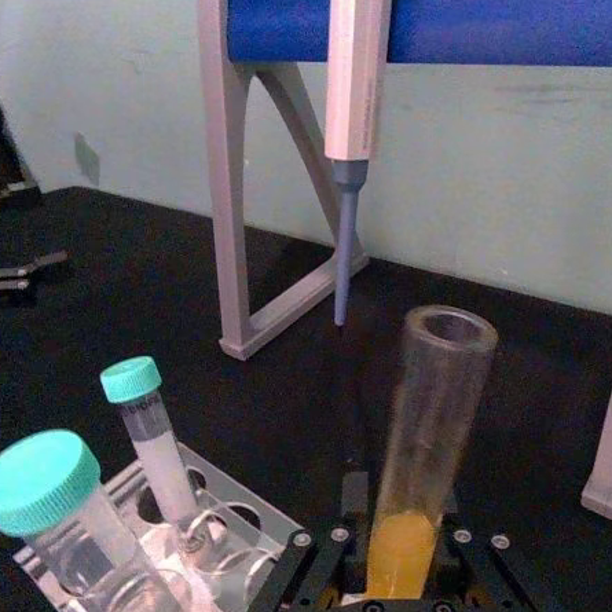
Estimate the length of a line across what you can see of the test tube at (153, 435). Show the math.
Actual span ~ 8.5 cm
Opposite edges: (123, 360), (199, 551)
Span in the image = sqrt((199 - 123)**2 + (551 - 360)**2) = 206 px
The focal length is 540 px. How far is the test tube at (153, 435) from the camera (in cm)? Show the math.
Depth = focal length * actual span / span in the image = 540 * 8.5 / 206 = 22.3 cm
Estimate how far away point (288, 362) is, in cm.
41.2
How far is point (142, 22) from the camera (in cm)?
55.3
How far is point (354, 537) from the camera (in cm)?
13.7
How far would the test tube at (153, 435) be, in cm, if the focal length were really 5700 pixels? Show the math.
Depth = focal length * actual span / span in the image = 5700 * 8.5 / 206 = 235.2 cm
